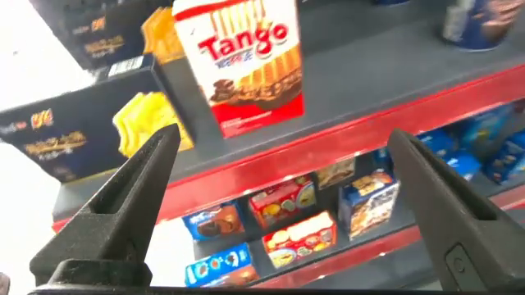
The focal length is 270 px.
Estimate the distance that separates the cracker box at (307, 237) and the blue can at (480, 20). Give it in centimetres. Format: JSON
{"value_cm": 43.0}
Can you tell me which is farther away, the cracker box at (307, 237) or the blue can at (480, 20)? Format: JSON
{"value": "cracker box"}
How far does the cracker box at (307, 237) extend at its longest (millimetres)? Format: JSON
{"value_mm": 150}
